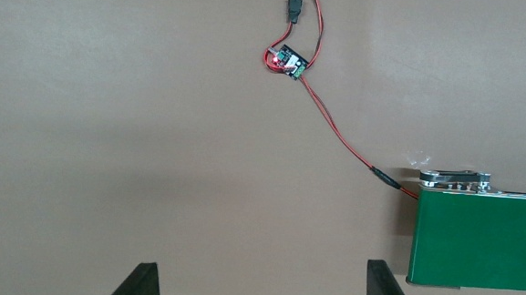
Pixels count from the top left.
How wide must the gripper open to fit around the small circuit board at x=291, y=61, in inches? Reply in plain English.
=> To fit around the small circuit board at x=291, y=61, the fingers should spread 1.3 inches.
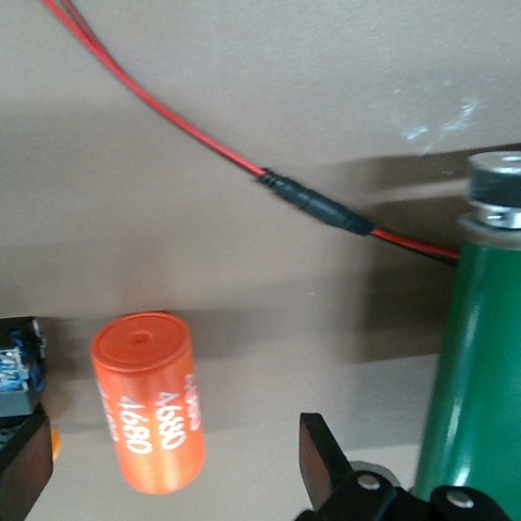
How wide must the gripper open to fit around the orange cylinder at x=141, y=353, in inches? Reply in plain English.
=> To fit around the orange cylinder at x=141, y=353, the fingers should spread 1.7 inches.
